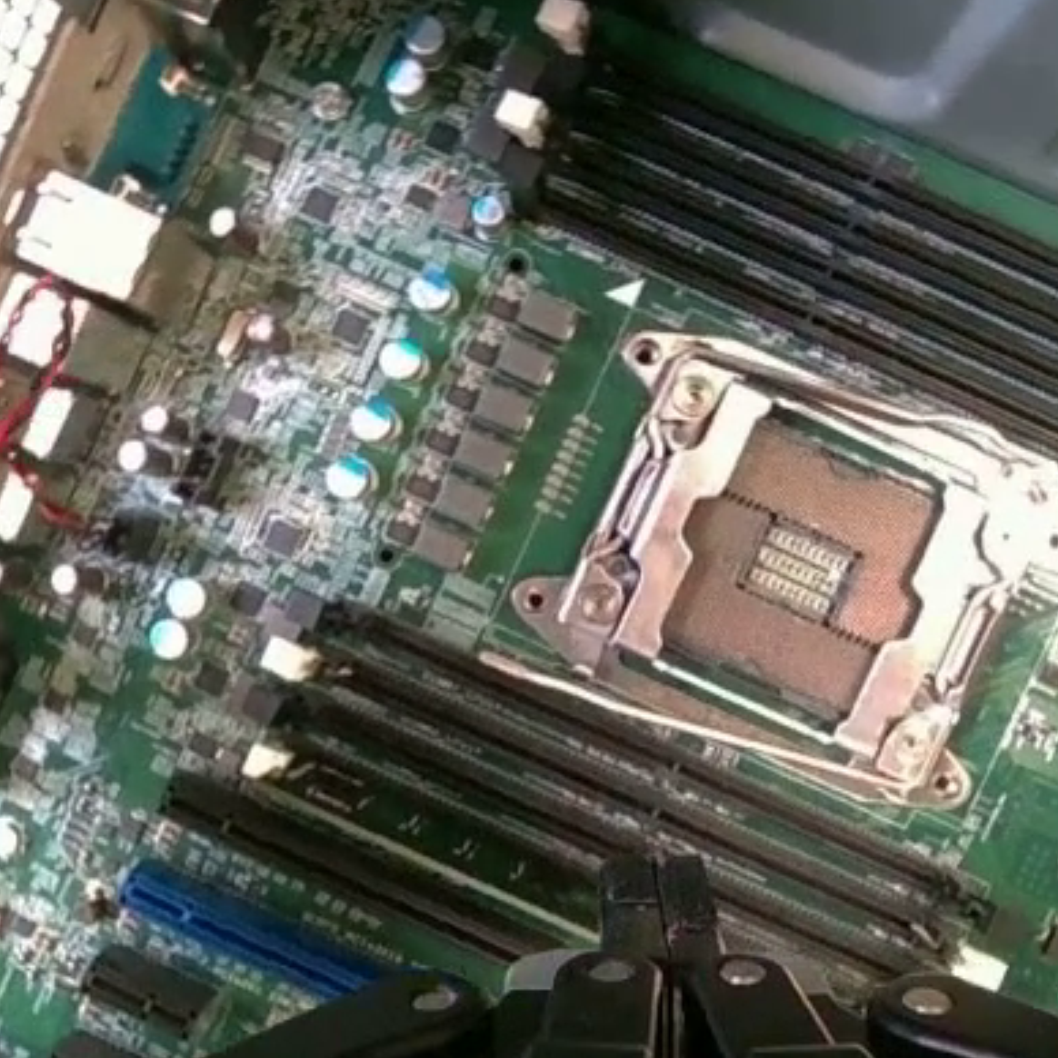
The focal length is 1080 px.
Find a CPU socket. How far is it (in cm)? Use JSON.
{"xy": [808, 552], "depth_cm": 22.0}
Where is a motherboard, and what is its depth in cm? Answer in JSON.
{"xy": [614, 456], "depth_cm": 22.2}
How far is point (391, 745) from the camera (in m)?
0.219
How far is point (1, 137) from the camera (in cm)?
18.5
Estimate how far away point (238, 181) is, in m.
0.224
